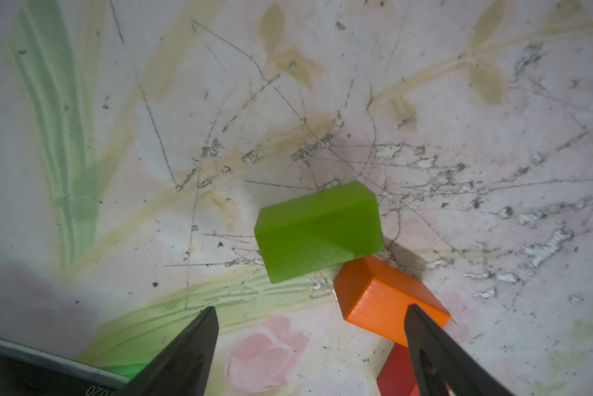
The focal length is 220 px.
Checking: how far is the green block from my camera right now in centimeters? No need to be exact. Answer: 11 cm
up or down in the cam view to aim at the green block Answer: Up
